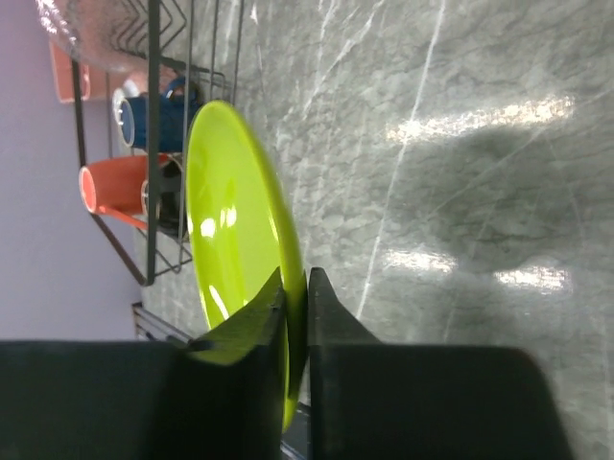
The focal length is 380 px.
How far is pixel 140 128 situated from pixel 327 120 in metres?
0.198

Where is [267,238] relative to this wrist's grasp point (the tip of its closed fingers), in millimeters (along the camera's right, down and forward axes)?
(-17, -14, 30)

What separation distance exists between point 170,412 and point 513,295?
242 mm

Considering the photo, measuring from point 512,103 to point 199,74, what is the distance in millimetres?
365

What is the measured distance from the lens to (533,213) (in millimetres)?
216

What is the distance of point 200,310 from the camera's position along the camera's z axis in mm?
586

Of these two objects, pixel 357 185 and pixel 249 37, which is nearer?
pixel 357 185

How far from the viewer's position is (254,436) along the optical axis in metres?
0.066

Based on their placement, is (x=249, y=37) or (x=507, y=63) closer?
(x=507, y=63)

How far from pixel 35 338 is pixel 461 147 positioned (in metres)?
0.840

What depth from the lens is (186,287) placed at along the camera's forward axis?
0.611 meters

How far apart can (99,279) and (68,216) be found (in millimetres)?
144

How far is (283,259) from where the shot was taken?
0.386 ft

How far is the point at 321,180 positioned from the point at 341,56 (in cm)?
10.4

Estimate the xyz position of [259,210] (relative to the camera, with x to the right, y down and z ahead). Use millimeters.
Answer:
(-26, -9, 182)

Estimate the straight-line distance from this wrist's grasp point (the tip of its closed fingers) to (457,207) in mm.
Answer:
146

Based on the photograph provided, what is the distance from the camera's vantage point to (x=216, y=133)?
0.184 metres

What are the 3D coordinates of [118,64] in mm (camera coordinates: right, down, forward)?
(-234, -196, 446)

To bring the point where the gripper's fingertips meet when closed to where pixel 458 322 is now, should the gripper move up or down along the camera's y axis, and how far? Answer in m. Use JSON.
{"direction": "down", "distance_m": 0.048}

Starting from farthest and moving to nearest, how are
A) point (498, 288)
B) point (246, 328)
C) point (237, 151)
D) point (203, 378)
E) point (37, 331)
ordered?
point (37, 331) → point (498, 288) → point (237, 151) → point (246, 328) → point (203, 378)

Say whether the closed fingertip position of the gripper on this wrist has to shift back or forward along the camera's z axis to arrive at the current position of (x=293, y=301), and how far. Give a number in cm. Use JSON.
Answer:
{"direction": "back", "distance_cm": 3.5}

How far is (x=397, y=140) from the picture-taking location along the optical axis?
276 millimetres

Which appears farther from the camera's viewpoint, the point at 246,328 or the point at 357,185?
the point at 357,185

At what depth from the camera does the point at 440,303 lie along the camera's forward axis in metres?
0.271

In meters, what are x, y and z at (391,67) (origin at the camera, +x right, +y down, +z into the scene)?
(0.056, -0.116, 0.270)

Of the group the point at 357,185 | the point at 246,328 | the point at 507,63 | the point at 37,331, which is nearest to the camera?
the point at 246,328

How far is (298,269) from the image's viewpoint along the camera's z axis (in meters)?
0.118
